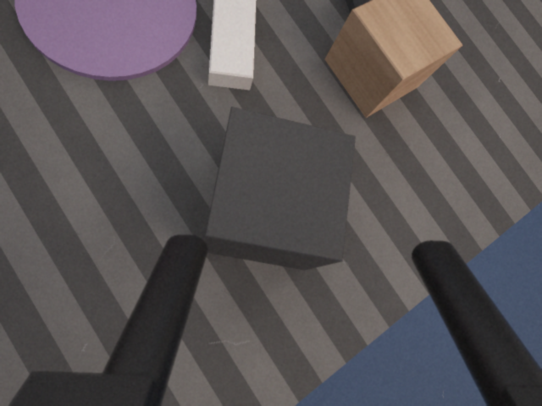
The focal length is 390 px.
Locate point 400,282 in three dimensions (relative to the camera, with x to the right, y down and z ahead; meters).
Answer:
(0.072, 0.044, 0.213)

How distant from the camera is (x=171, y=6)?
22.1 centimetres

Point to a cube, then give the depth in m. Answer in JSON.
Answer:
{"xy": [280, 192], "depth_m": 0.154}

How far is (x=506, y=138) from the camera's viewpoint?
251 millimetres

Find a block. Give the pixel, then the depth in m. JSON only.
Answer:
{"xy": [232, 44], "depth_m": 0.211}

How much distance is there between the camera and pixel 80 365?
0.17m

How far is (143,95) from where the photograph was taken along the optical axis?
21.0 centimetres

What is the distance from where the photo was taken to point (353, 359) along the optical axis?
0.20 meters

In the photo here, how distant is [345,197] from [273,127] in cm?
4.2

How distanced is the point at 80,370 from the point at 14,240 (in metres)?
0.07

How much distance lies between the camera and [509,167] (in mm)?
246

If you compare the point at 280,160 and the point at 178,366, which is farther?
the point at 178,366

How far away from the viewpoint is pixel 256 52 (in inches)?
9.03

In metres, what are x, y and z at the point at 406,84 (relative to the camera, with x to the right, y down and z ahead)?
(0.073, -0.064, 0.209)

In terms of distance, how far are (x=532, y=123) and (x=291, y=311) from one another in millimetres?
206

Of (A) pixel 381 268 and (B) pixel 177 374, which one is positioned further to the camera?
(A) pixel 381 268

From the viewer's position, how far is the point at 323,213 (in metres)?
0.15

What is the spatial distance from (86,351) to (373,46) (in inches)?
7.95

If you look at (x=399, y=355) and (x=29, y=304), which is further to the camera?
(x=399, y=355)

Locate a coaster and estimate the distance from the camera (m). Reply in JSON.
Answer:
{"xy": [108, 34], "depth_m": 0.210}
